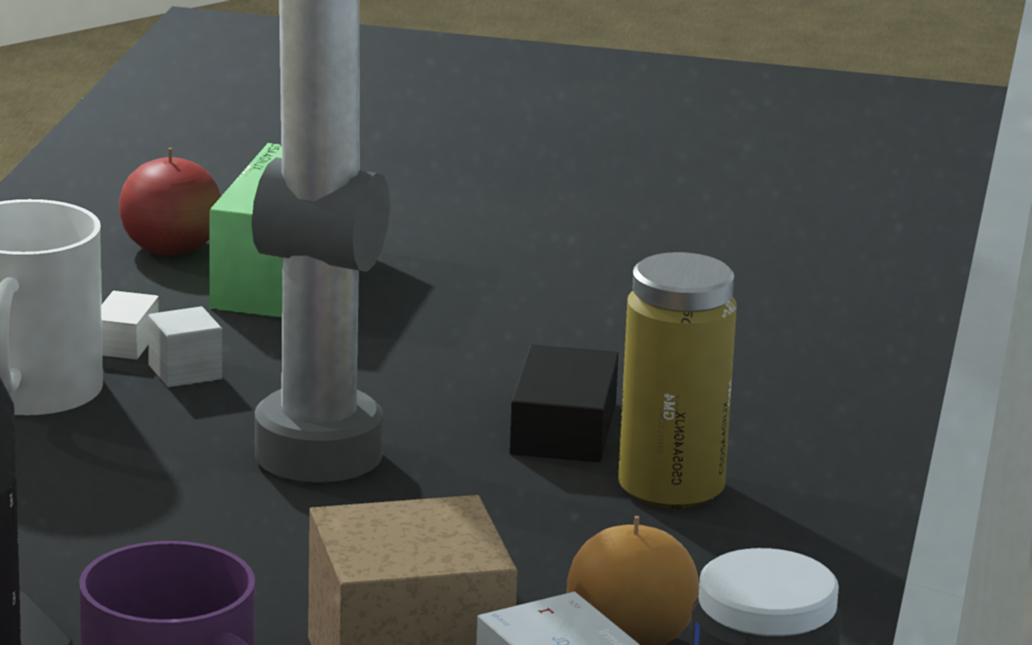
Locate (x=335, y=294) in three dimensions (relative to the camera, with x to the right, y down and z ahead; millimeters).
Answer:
(-105, -16, 1964)

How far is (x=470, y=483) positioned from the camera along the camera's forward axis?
6.582ft

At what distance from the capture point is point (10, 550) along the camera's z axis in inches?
65.19

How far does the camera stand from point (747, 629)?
5.406 ft

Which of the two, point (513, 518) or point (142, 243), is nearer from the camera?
point (513, 518)

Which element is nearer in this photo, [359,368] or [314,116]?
[314,116]

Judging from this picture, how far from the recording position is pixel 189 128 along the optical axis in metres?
2.550

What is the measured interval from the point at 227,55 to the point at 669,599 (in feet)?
3.403

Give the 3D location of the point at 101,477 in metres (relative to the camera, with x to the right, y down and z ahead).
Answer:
(-0.246, 0.092, 1.996)

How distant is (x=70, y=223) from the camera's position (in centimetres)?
210.9

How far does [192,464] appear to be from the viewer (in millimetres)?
2017

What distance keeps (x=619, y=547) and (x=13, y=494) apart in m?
0.337

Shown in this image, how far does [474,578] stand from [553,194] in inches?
29.63

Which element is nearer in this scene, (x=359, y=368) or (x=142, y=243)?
(x=359, y=368)

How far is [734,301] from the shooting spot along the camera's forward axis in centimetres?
195.9

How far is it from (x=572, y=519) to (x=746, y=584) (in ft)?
1.022

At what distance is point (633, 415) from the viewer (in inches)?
77.48
